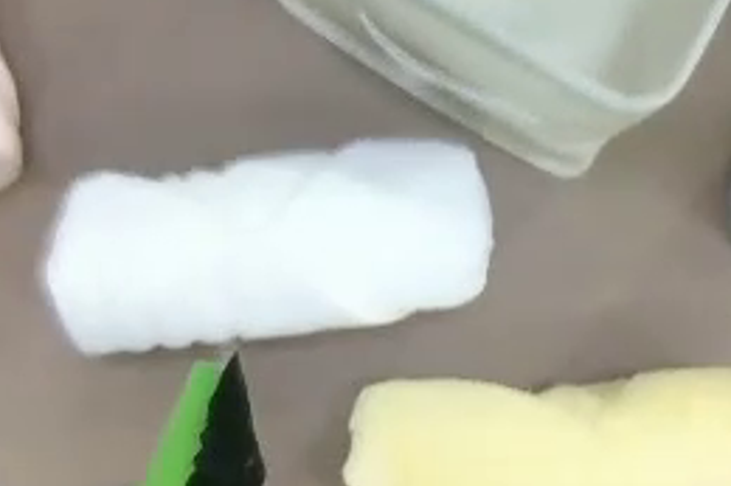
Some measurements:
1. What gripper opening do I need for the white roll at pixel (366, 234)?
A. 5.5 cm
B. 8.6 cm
B
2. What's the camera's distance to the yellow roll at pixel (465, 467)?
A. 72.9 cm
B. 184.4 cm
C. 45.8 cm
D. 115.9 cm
C
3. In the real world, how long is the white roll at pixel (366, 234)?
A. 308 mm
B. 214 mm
B
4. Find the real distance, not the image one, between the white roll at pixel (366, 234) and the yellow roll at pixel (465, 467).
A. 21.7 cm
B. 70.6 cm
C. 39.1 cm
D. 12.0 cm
D
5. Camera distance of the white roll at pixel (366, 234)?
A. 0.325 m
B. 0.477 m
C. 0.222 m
B
